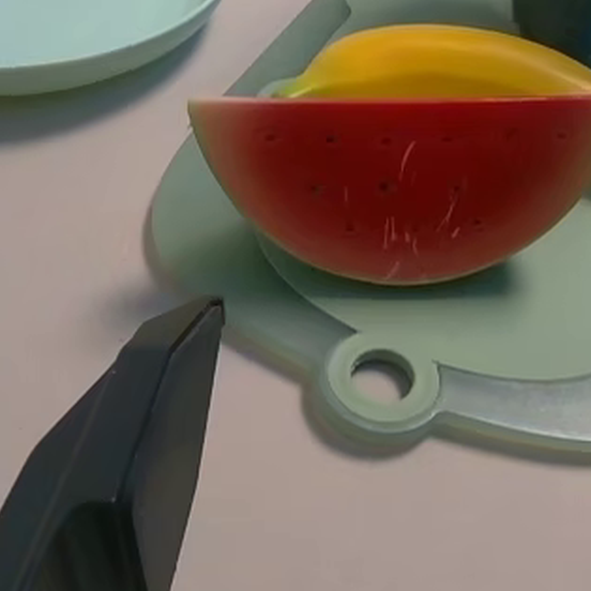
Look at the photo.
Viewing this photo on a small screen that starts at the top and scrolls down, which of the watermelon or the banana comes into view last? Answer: the watermelon
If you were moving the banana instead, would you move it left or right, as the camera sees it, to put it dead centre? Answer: left
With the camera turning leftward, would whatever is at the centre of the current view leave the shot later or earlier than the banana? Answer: later
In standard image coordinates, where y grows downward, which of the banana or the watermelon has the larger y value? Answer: the watermelon
